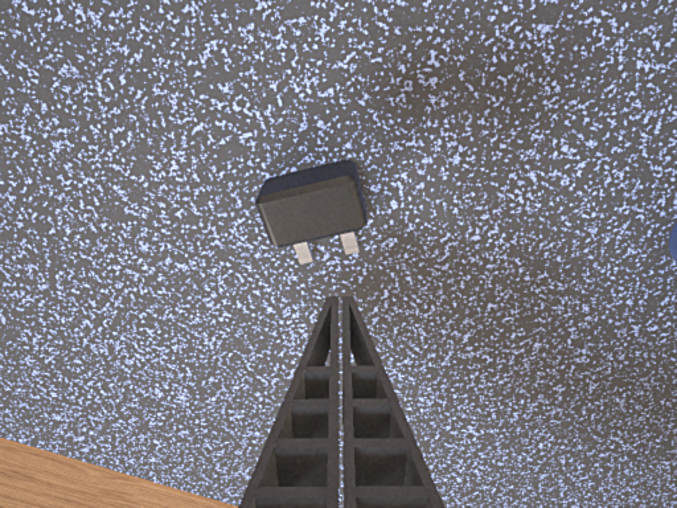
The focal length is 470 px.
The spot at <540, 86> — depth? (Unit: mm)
The distance from the camera to the spot at <540, 86> is 189 millimeters.

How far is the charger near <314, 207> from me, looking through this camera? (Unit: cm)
The charger near <314, 207> lies at roughly 19.2 centimeters from the camera.

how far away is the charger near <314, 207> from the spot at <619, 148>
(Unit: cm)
The estimated distance from the charger near <314, 207> to the spot at <619, 148> is 13.4 centimeters.

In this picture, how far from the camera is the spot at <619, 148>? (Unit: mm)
From the viewpoint of this photo, the spot at <619, 148> is 201 millimeters away.

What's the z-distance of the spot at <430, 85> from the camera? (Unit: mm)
The depth of the spot at <430, 85> is 191 millimeters.

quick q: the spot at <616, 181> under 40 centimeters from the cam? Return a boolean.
true

